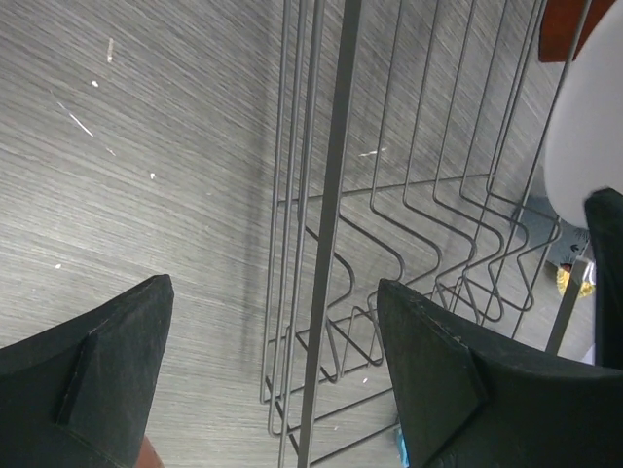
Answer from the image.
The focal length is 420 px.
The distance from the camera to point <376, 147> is 0.31 m.
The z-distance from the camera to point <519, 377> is 0.07 m.
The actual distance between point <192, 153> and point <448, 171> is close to 0.23 m.
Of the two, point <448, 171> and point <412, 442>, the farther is point <448, 171>.
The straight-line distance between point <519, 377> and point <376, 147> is 0.26 m.
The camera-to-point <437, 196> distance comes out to 0.37 m.
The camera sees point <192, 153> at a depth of 0.24 m.
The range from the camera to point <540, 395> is 0.06 m.
